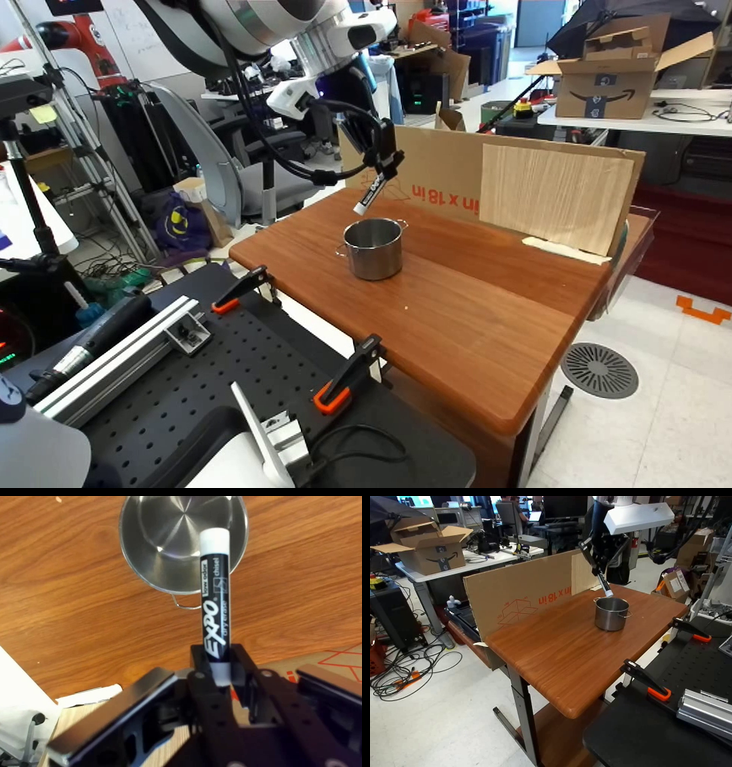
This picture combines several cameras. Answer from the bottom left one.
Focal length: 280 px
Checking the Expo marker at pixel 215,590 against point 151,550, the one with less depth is the Expo marker at pixel 215,590.
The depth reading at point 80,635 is 37.2 centimetres.
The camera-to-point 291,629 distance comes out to 34.6 centimetres.
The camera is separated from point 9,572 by 32.5 centimetres.
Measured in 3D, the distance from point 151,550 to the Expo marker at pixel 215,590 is 14.3 centimetres.
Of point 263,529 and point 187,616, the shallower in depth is point 263,529.
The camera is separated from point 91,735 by 8.7 centimetres.
